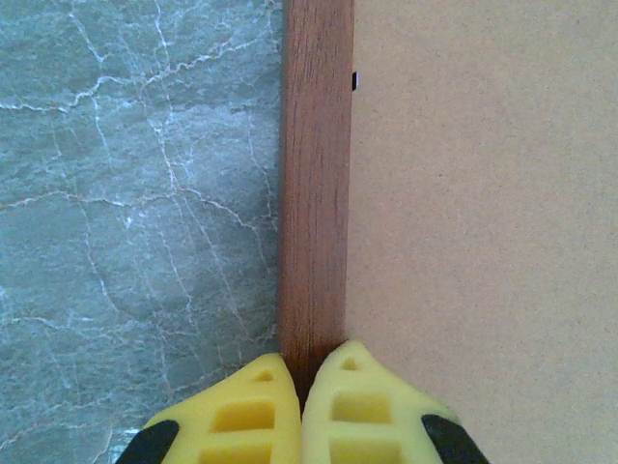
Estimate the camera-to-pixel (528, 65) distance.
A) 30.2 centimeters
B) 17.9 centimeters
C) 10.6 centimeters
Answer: C)
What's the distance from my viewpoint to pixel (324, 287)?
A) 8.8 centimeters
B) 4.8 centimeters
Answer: A)
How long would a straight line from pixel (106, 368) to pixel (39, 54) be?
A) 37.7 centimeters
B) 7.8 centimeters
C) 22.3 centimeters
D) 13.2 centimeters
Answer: B)
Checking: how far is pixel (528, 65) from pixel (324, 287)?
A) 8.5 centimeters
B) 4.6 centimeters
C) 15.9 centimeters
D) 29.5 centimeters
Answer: A)
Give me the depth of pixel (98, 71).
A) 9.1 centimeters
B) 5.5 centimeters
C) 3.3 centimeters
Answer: A)
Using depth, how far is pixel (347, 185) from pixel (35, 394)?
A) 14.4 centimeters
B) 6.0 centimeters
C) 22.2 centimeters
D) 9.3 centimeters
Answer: D)
